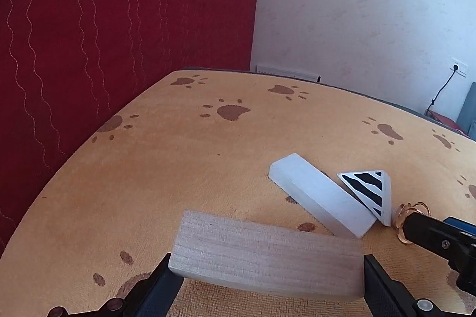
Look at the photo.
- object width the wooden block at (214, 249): 30 mm
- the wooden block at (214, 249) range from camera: 97 mm
